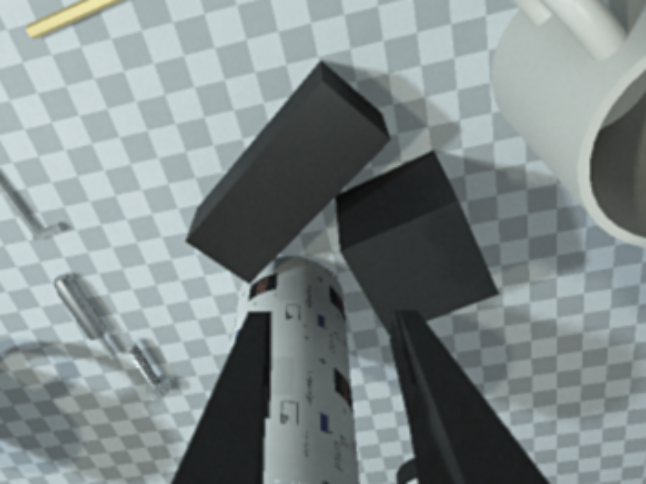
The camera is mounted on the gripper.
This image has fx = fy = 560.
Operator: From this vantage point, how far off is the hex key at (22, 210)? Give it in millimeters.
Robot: 258 millimeters.
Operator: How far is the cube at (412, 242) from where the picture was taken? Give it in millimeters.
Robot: 220 millimeters.
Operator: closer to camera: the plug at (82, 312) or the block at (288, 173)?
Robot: The block.
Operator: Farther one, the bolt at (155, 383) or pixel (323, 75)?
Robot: The bolt at (155, 383).
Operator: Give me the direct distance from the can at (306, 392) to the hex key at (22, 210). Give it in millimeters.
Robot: 163 millimeters.
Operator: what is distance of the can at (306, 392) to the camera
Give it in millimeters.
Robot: 200 millimeters.
